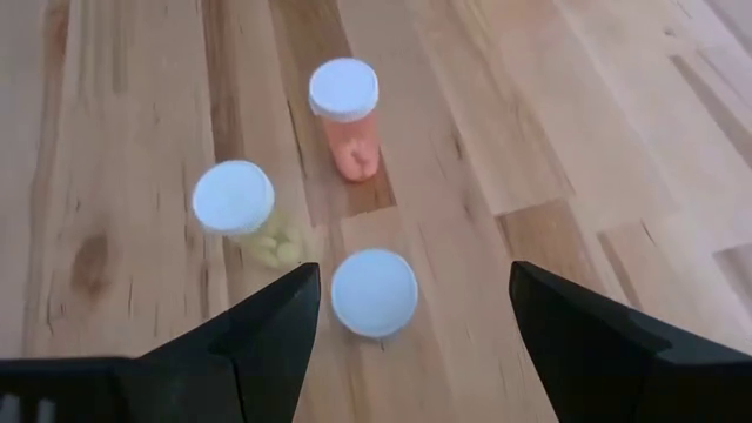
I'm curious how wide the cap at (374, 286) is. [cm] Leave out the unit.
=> 2.5
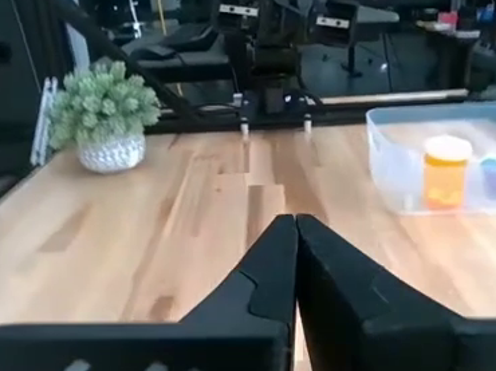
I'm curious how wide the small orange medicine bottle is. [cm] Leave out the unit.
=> 4.0
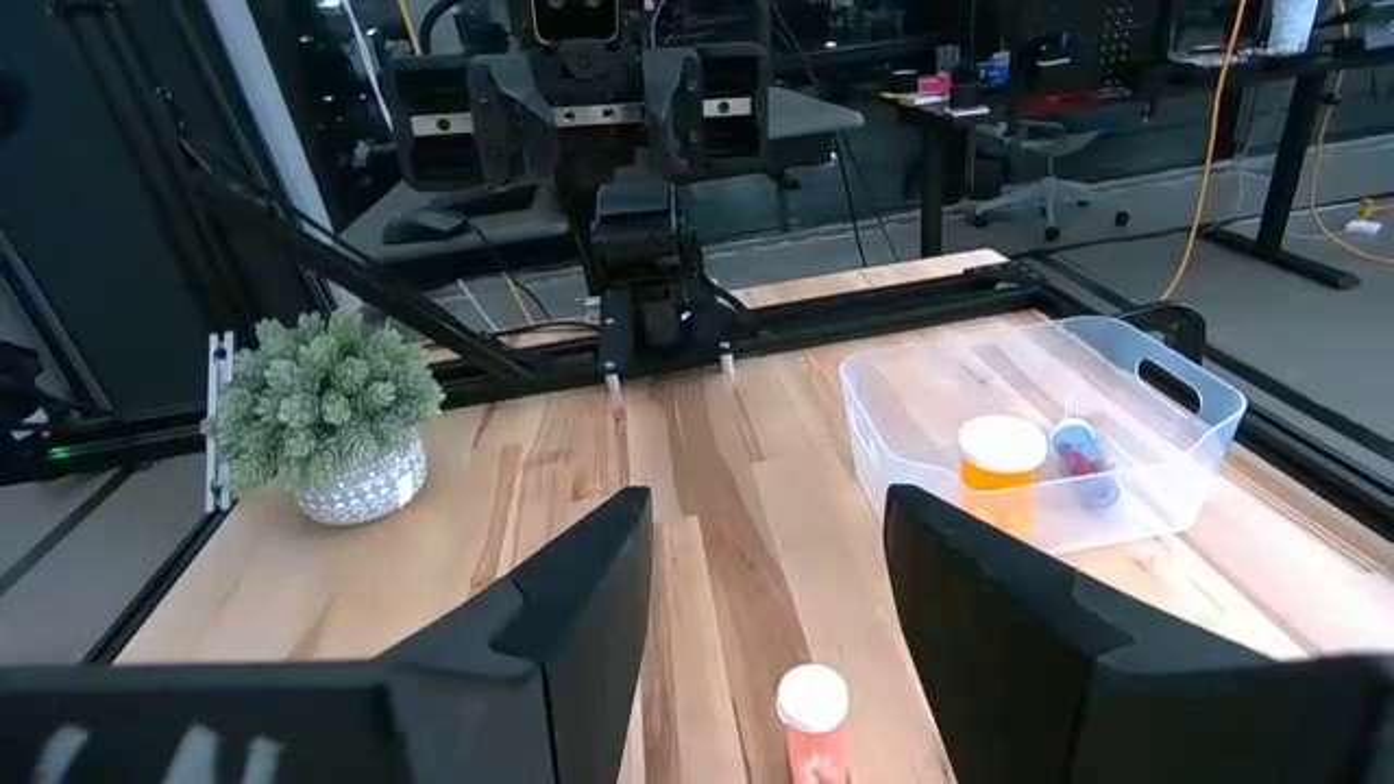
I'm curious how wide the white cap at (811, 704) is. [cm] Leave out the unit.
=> 2.6
